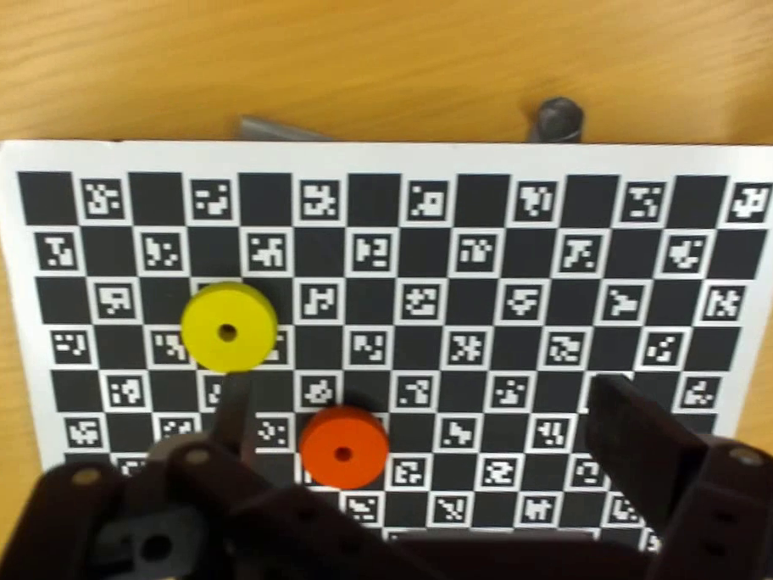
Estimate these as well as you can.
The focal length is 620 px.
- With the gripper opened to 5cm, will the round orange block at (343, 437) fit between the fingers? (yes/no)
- Yes
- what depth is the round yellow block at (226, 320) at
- Approximately 23.6cm
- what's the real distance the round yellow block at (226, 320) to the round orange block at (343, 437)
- Approximately 6.9cm
